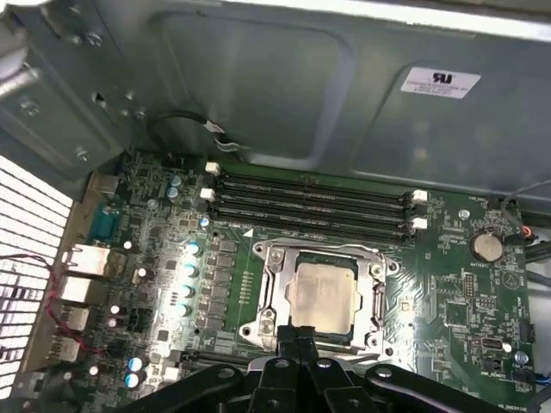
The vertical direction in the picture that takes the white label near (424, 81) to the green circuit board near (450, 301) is down.
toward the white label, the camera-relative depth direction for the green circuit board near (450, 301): closer
